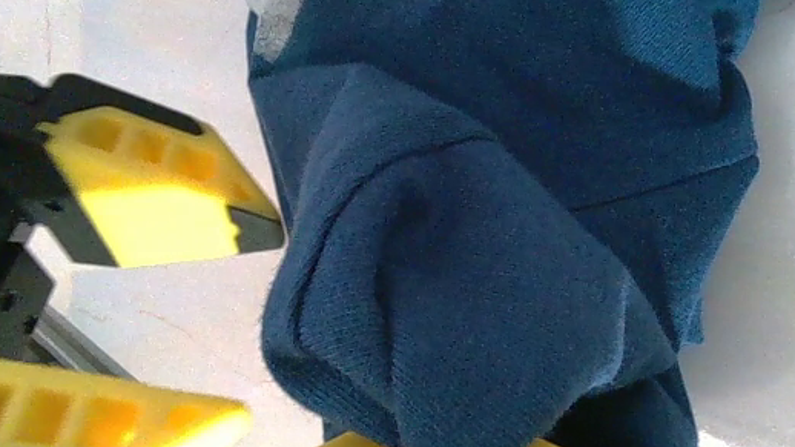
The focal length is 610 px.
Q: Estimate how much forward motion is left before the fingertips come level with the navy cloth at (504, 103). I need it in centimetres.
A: 7.6
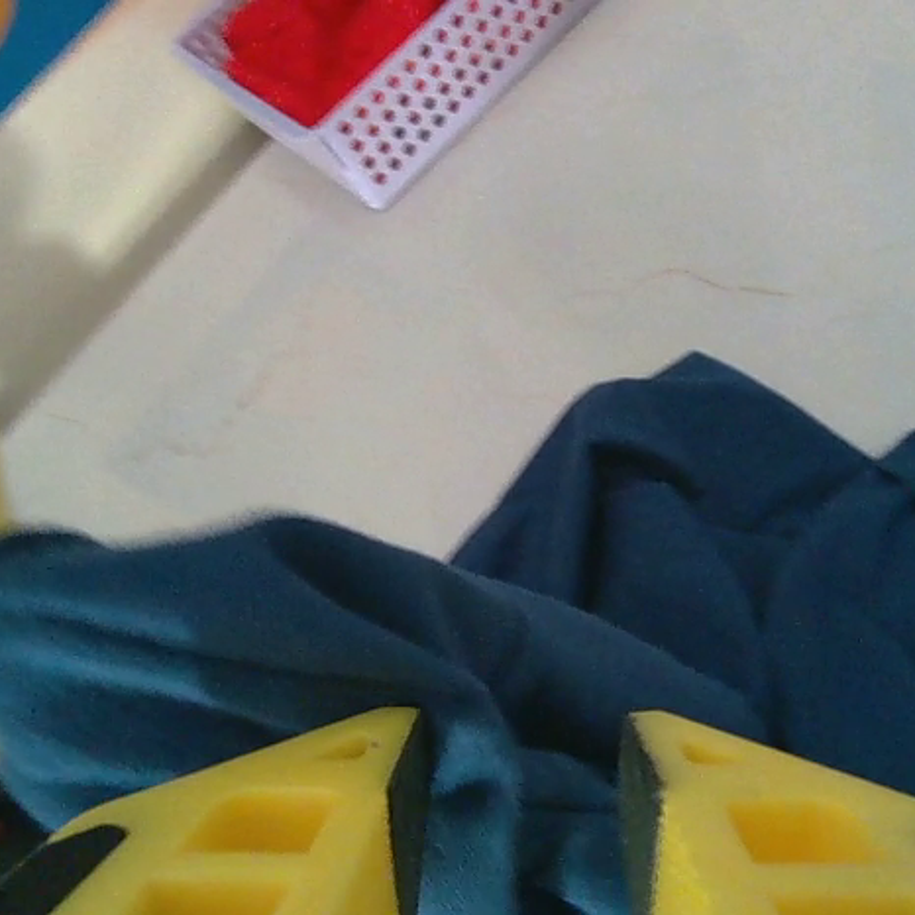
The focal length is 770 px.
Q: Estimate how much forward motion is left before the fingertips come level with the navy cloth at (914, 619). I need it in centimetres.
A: 16.2
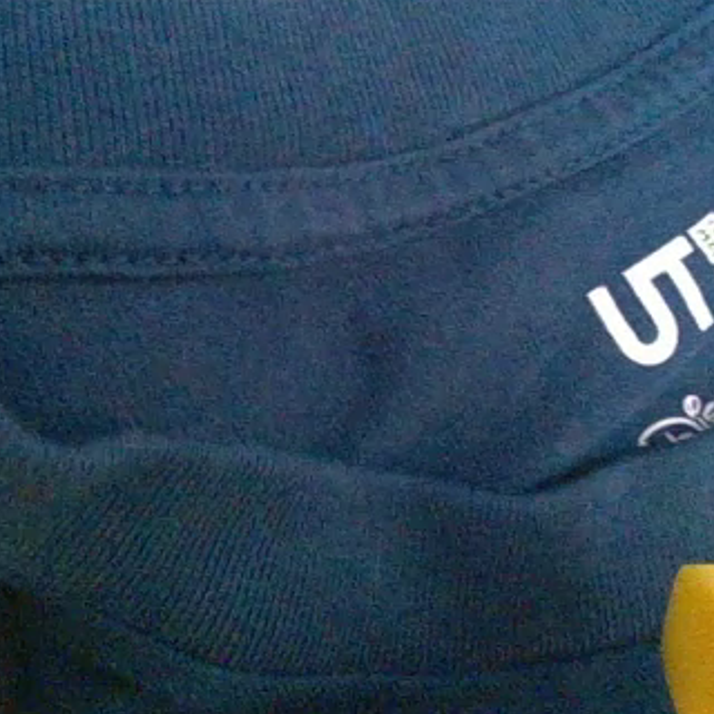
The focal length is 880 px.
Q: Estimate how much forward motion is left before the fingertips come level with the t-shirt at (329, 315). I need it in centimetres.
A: 1.7
